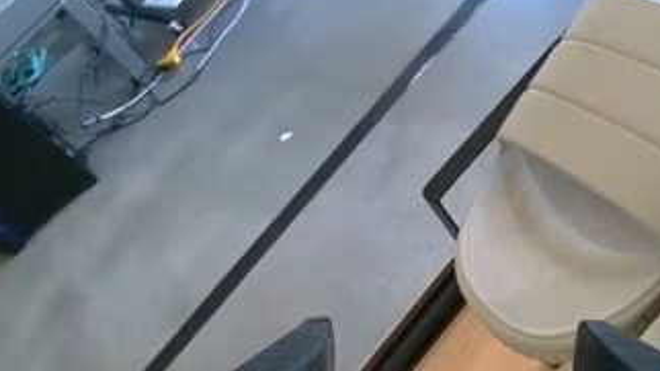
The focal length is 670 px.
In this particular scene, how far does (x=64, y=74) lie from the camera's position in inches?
116.19

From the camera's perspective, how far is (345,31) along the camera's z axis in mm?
2405

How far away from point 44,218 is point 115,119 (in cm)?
47.7

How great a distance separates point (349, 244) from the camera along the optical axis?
175.8 cm

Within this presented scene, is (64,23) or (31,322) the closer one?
(31,322)

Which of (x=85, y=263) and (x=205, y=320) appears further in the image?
(x=85, y=263)

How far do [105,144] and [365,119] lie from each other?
124.5cm

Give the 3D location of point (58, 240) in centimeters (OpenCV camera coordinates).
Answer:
(-98.3, 20.8, 251.9)

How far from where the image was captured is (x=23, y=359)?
2180mm

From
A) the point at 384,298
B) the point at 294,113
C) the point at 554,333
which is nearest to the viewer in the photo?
the point at 554,333

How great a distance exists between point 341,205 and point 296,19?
1046mm

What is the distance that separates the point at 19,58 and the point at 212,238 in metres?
1.33

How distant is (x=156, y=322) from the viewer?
195.8 cm

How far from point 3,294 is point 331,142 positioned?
1.35 meters

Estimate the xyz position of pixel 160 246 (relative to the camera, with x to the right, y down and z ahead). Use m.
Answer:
(-0.533, 0.200, 2.173)

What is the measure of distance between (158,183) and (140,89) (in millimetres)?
625

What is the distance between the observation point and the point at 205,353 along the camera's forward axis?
5.833 feet

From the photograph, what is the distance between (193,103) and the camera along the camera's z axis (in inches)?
103.14

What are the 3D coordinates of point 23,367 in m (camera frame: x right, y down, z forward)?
(-0.964, 0.581, 2.157)

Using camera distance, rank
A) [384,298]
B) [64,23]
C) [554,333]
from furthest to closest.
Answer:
1. [64,23]
2. [384,298]
3. [554,333]

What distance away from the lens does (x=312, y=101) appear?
7.356ft

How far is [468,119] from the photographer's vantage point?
1819 mm

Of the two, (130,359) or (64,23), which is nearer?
(130,359)
